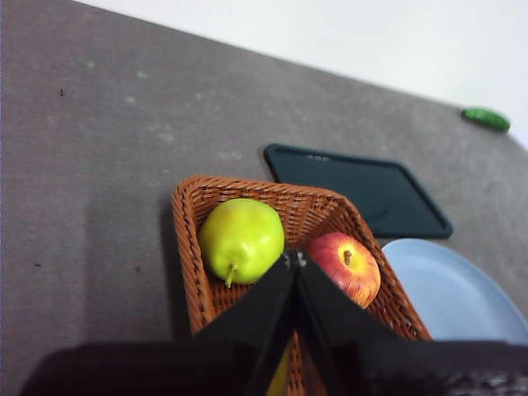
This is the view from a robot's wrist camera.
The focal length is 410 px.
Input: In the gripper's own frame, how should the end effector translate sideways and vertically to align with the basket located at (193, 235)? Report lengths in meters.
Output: Shift 0.077m left and 0.078m down.
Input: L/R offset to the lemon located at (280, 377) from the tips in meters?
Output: For the lemon located at (280, 377): 0.003m left.
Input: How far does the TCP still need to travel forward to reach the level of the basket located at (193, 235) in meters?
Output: Roughly 0.164m.
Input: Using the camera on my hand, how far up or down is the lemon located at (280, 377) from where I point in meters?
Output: 0.008m down relative to the gripper axis.
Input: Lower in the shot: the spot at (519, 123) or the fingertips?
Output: The fingertips are lower in the shot.
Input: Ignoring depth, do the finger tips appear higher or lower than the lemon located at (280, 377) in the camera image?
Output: In the camera image, the finger tips appear higher than the lemon located at (280, 377).
